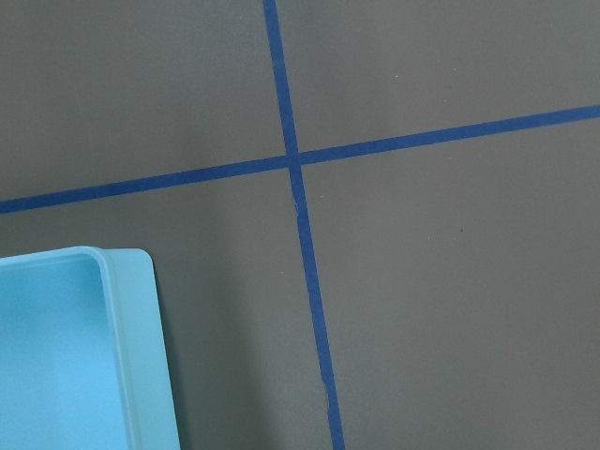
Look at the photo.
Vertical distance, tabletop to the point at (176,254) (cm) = 0.0
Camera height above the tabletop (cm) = 35.6
